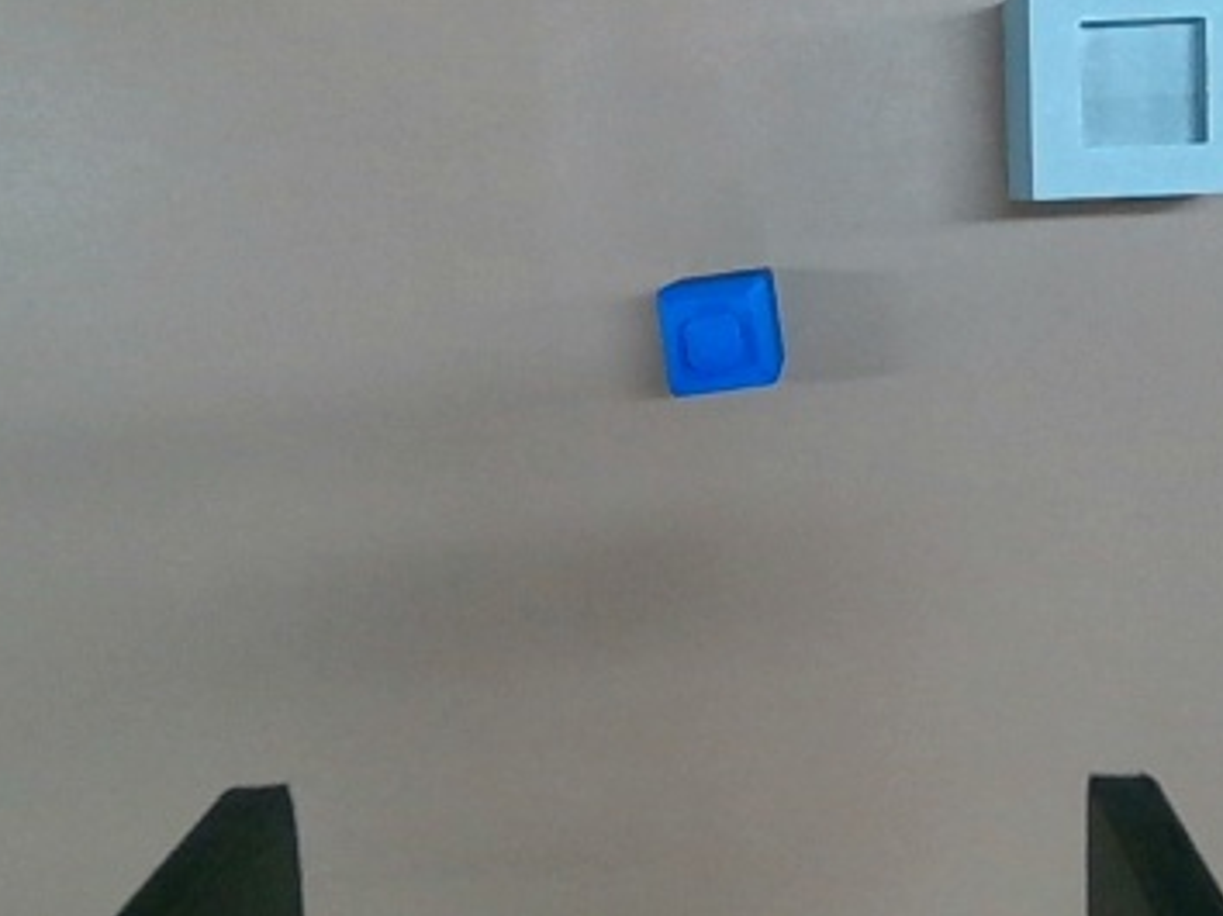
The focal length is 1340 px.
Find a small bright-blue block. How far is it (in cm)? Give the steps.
Position in the image: (716, 319)
Edge pixels: (665, 341), (778, 324)
Apparent size = sqrt((778 - 665)^2 + (341 - 324)^2) = 114 px
Real size ≈ 4.7 cm
Distance = focal length * real size / apparent size = 1340 * 4.7 / 114 = 55.2 cm
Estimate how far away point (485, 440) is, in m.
0.632
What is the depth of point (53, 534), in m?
0.641
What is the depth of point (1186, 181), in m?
0.530
